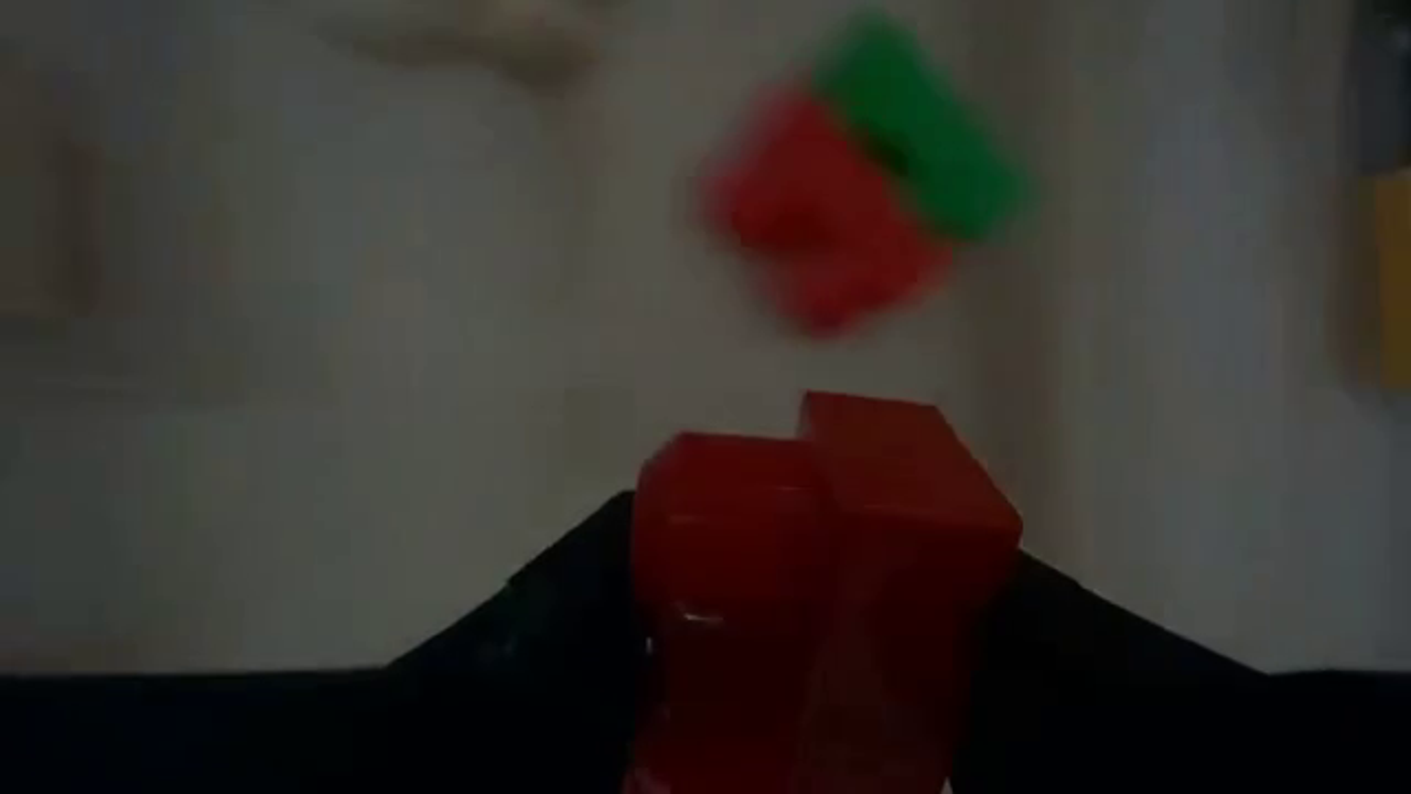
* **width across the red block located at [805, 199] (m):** 0.042
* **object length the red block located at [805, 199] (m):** 0.060
